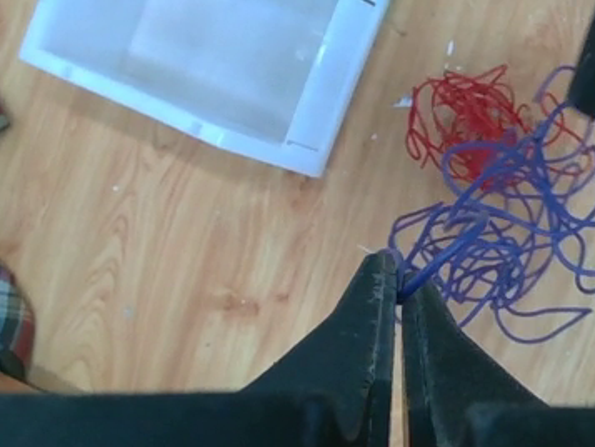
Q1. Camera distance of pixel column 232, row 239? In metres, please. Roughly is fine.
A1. approx. 0.48m

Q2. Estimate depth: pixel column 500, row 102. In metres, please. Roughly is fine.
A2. approx. 0.41m

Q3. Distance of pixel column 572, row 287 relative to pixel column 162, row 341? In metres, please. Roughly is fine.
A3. approx. 0.27m

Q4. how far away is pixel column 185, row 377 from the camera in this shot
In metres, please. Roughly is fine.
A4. approx. 0.49m

